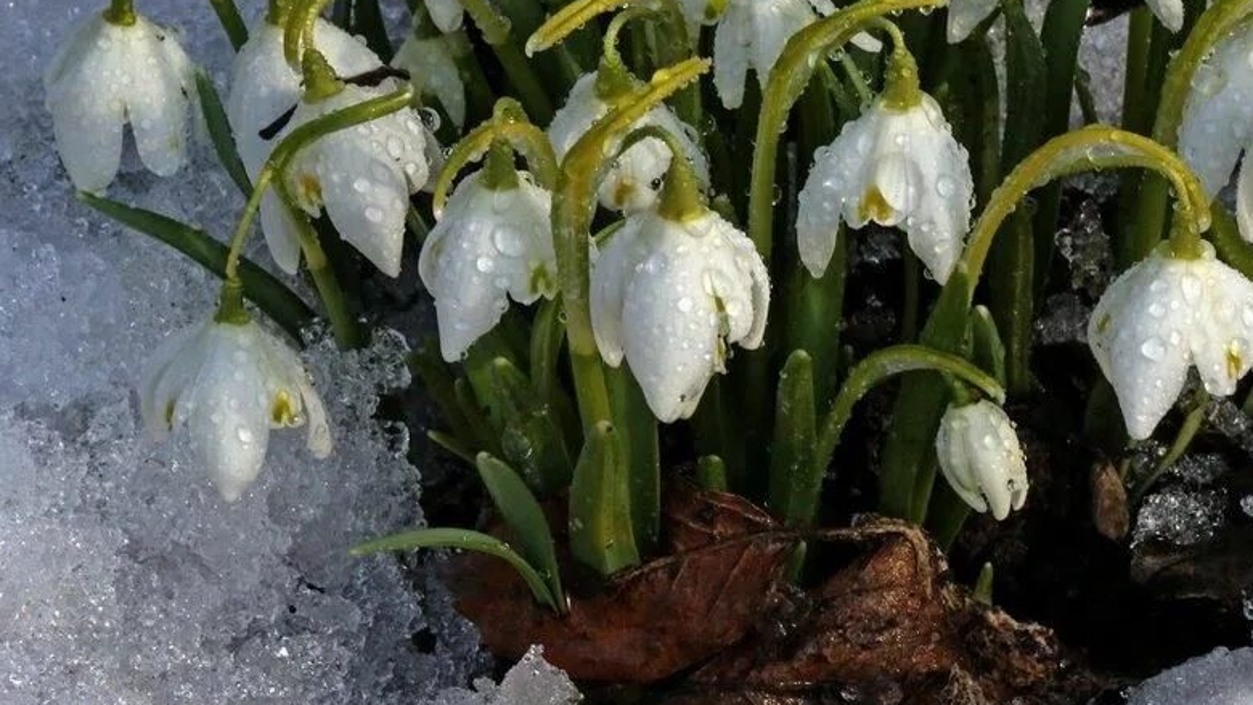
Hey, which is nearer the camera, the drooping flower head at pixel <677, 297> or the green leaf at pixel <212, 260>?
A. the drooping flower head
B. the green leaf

A

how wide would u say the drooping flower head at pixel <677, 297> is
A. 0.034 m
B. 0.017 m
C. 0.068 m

B

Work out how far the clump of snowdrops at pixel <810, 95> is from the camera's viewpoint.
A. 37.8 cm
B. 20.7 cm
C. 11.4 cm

A

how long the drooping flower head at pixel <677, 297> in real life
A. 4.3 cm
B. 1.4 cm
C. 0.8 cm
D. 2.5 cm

D

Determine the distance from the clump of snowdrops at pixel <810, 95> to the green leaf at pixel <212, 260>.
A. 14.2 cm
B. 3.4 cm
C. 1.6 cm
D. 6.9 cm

D

